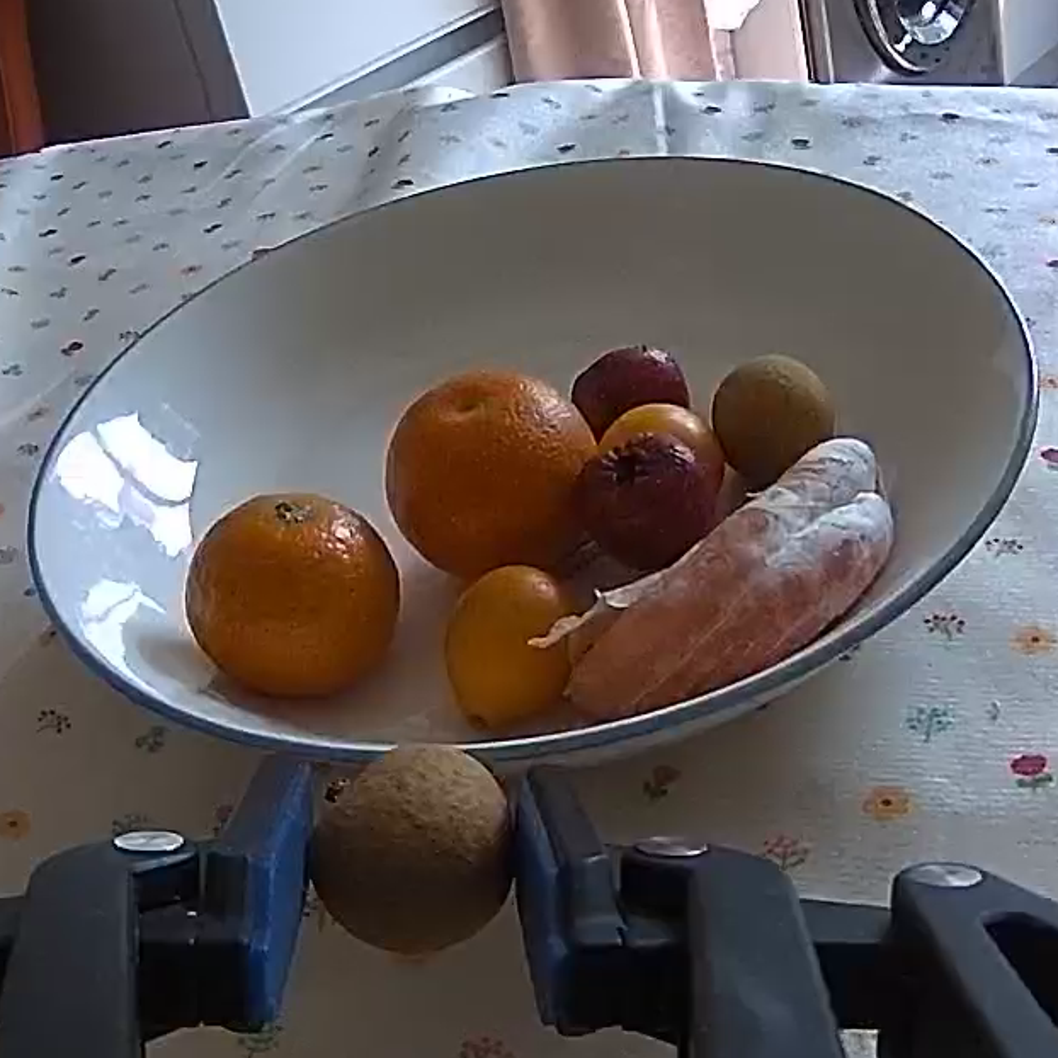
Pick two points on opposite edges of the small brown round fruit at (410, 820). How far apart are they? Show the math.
Physical span ≈ 2.2 cm
Opposite edges: (410, 745), (410, 955)
Span in the image = 955 − 745 = 210 px
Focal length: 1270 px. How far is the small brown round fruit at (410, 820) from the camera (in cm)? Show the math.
Depth = focal length × physical span / span in the image = 1270 × 2.2 / 210 = 13.3 cm
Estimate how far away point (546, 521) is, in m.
0.23
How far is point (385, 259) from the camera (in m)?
0.33
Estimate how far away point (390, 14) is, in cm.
112.2
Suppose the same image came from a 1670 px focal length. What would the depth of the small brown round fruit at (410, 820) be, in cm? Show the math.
Depth = focal length × physical span / span in the image = 1670 × 2.2 / 210 = 17.5 cm
